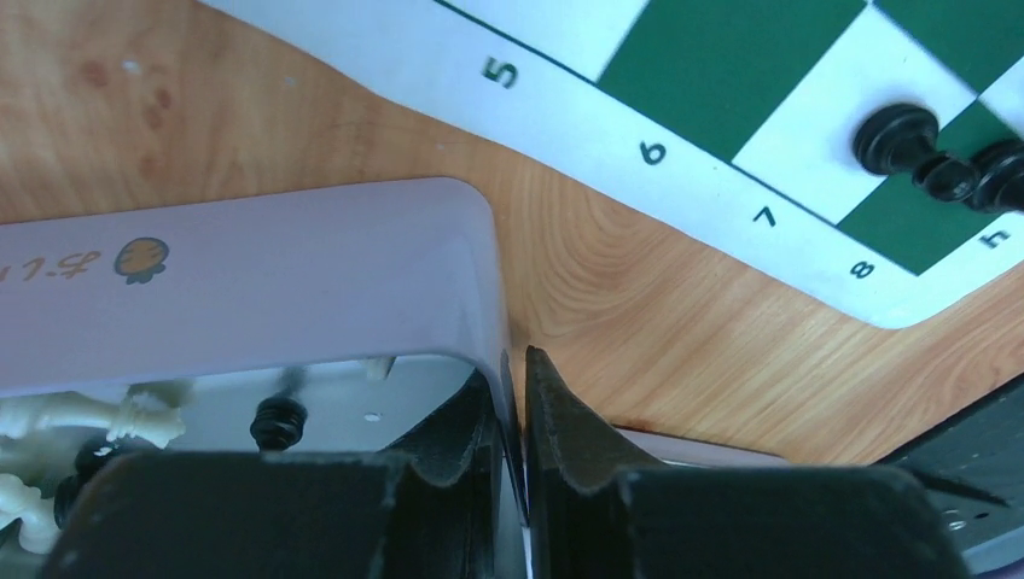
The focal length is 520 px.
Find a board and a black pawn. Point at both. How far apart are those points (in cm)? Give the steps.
Board: at (691, 103), depth ≈ 10.7 cm
Black pawn: at (897, 133), depth ≈ 10.8 cm
Offset across the image ≈ 4.5 cm
Depth offset = 10.8 - 10.7 = 0.1 cm
Distance = sqrt(offset across the image^2 + depth offset^2) = sqrt(4.5^2 + 0.1^2) = 4.5 cm
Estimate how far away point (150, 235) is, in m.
0.11
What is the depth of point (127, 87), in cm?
9.9
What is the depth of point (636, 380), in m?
0.17
